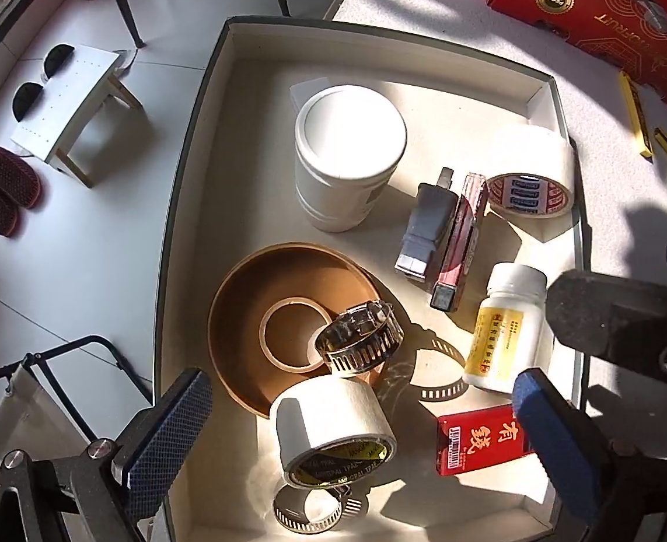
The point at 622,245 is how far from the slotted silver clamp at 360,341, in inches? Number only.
8.8
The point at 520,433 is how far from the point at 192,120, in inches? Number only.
9.3
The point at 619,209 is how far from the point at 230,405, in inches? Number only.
11.7
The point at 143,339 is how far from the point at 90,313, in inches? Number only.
6.0
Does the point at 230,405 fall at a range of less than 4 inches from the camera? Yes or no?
no
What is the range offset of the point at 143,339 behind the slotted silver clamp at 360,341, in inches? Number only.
21.5
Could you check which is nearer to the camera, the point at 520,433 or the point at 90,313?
point at 520,433
